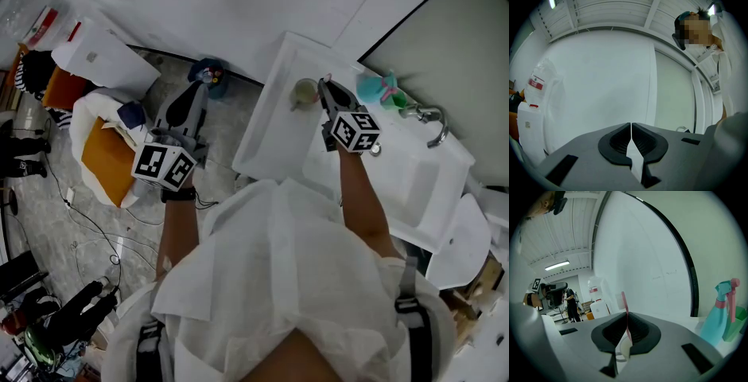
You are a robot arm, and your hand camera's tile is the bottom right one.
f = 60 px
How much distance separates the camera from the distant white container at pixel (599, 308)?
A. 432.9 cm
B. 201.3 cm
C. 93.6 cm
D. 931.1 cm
C
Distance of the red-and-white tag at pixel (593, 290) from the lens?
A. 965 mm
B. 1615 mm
A
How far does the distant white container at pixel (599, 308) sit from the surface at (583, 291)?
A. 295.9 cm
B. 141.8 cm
A
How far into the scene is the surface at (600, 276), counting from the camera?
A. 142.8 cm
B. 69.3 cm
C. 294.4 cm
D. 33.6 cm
A
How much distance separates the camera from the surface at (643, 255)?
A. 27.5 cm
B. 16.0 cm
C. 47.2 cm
A
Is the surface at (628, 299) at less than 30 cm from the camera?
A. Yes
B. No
B
